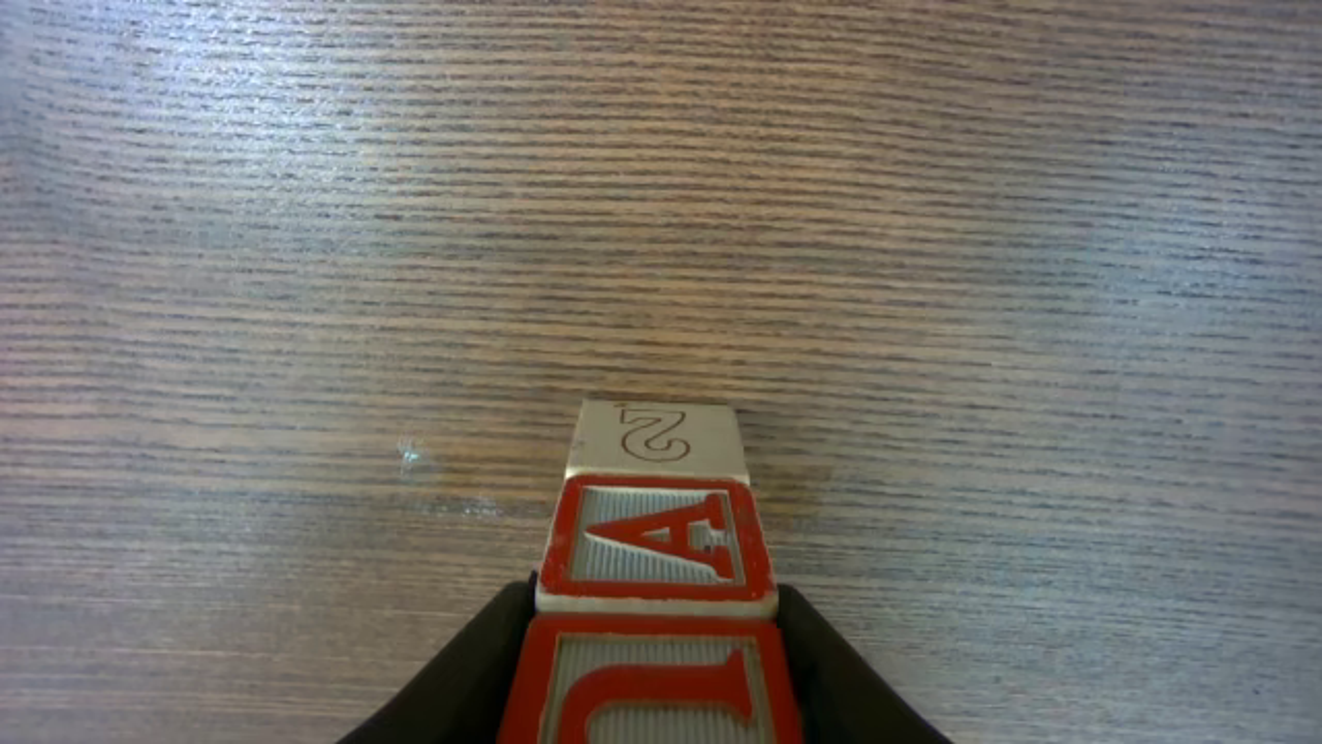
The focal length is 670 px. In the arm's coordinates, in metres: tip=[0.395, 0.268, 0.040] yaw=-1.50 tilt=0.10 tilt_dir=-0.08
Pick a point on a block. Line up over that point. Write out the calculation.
Block: pixel (626, 680)
Where the gripper would land: (651, 461)
Error right in the image ≈ -0.003 m
Error up in the image ≈ 0.008 m, ignoring height (the point only appears below the landing spot because of the viewpoint)
Image right, in the arm's axes = (cos(yaw), sin(yaw)) = (cos(-1.50), sin(-1.50)) = (0.071, -0.997)
Image up, in the arm's axes = (-sin(yaw), cos(yaw)) = (0.997, 0.071)
Move = error right × image right + error up × image up = -0.003 × (0.071, -0.997) + 0.008 × (0.997, 0.071) = (0.008, 0.004) m
Target = tip + move = (0.395, 0.268) + (0.008, 0.004) = (0.403, 0.272) m
Length of the move = √(0.008² + 0.004²) = 0.009 m
Lined up before moving (within 0.02 m)? 0.009 < 0.02, so yes
